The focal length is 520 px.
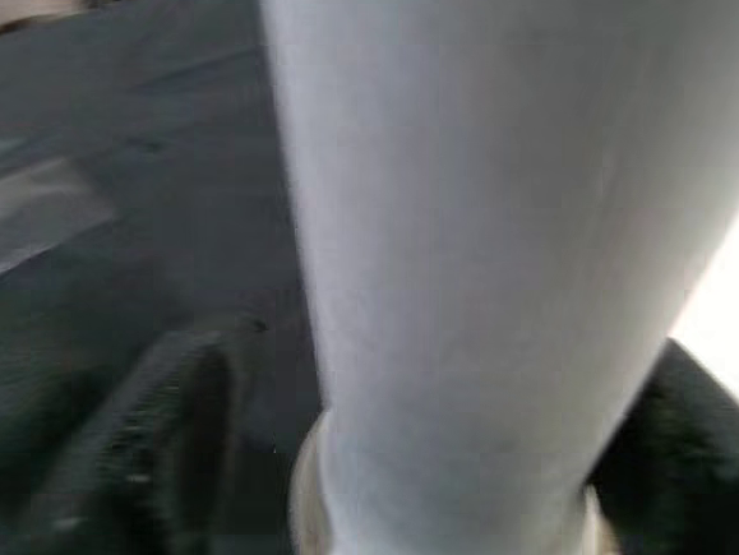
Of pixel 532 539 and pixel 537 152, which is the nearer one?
pixel 537 152

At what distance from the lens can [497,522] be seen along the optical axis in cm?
6.5

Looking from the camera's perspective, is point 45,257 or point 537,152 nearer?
point 537,152

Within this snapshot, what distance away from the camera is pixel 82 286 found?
0.17 m

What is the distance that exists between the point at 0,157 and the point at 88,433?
0.740 ft

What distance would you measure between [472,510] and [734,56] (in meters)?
0.05

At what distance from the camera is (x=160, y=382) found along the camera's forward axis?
67mm

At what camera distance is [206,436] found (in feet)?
0.24

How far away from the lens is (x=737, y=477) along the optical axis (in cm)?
5.8

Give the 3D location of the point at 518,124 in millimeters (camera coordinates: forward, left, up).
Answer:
(40, -12, 12)

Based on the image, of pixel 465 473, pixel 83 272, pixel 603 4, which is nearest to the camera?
pixel 603 4

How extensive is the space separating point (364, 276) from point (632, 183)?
2.5 cm

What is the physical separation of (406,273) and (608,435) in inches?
1.47

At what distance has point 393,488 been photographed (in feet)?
0.21

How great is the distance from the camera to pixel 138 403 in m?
0.06

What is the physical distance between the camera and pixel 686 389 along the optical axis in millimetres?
65

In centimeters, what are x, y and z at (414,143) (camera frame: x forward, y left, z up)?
(4.2, -0.4, 1.1)

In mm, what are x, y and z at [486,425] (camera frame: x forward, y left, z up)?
(54, -12, -15)

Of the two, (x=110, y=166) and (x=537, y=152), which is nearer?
(x=537, y=152)

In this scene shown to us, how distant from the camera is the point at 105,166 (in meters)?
0.22

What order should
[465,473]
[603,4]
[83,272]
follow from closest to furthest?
[603,4]
[465,473]
[83,272]

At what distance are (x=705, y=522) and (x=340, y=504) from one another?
0.153 ft
